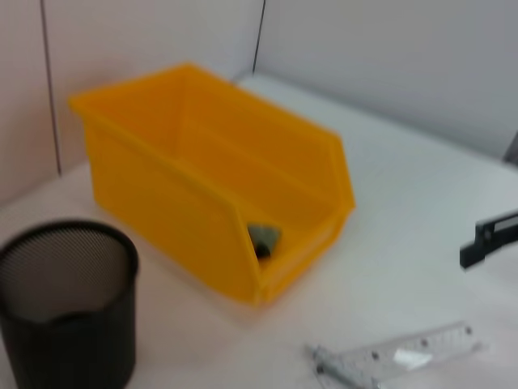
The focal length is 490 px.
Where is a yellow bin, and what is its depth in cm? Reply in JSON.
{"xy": [197, 160], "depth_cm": 53.9}
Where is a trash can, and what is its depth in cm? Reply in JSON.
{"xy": [69, 271], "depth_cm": 34.1}
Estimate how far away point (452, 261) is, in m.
0.499
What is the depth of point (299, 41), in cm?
75.2
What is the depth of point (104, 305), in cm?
36.1
